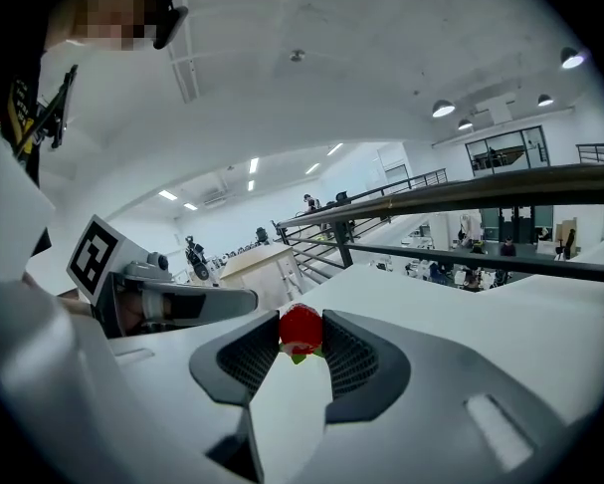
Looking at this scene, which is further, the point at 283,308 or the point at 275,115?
the point at 275,115

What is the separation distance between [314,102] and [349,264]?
10.094 feet

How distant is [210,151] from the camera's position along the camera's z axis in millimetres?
1810

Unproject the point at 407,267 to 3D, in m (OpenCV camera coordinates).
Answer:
(3.079, 0.759, 3.828)

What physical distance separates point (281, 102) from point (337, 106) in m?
1.220

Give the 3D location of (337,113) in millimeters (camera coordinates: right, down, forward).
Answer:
(730, -2629, 2434)

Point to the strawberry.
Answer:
(301, 325)

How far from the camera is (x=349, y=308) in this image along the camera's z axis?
414 mm

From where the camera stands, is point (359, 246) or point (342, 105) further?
point (342, 105)

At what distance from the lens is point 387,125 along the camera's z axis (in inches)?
117.13

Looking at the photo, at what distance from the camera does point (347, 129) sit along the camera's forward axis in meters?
2.610

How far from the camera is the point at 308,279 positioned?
6.816ft

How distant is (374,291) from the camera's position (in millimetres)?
437

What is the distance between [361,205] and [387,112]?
4.407m

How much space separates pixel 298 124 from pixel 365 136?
1.646 m

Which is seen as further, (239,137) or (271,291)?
(271,291)

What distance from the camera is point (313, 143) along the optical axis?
2.444 meters

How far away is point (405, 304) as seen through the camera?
335 mm
